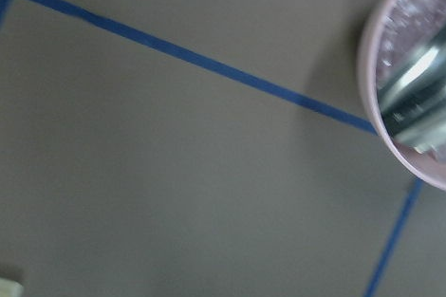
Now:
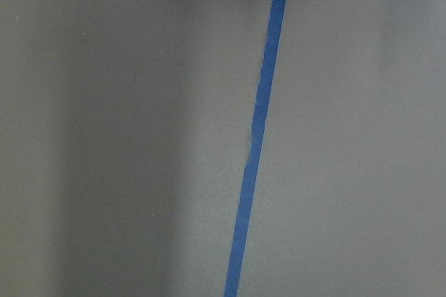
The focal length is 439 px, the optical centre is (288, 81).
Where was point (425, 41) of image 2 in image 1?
out of view
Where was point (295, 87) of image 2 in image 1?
[399, 290]
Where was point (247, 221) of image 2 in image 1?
out of view
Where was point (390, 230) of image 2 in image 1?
out of view
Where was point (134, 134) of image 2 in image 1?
out of view
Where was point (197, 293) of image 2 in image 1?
out of view
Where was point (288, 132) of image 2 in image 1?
out of view
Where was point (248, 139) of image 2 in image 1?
out of view
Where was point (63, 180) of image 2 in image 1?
out of view
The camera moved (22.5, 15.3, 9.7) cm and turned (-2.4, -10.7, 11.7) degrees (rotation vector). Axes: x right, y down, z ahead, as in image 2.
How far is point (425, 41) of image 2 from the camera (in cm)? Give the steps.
Same point in image 1: out of view, so can't triangulate
Depth ≈ 32.1 cm
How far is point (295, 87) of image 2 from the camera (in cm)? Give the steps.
Same point in image 1: (399, 290)
Lens distortion: small
Without the rotation = (399, 290) rotated by (2.4, 10.7, -11.7) degrees = (530, 246)
Parallax in x = 530 − 295 = 235 px
Pixels from centre = 530 − 288 = 242 px
Depth = (focal length × move right − pixels from centre × move ahead) / parallax = (439 × 22.5 − 242 × 9.7) / 235 = (9877.5 − 2347.4) / 235 = 7530.1 / 235 = 32.0 cm
